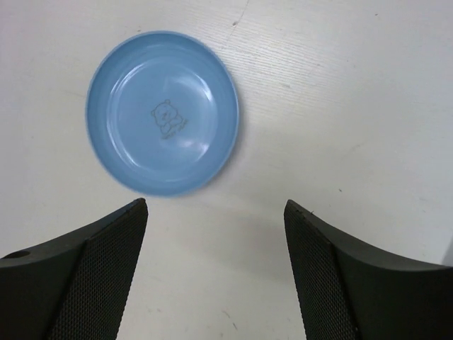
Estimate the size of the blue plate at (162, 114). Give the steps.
True size ≈ 20.0 cm
Opposite edges: (162, 32), (162, 195)
Size in the image = 195 - 32 = 163 px
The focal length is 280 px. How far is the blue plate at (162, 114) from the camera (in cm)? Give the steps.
Depth = focal length × true size / size in the image = 280 × 20.0 / 163 = 34.4 cm
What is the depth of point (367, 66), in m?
0.313
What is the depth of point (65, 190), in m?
0.410
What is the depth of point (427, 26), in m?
0.297
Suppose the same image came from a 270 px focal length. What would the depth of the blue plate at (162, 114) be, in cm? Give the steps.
Depth = focal length × true size / size in the image = 270 × 20.0 / 163 = 33.1 cm
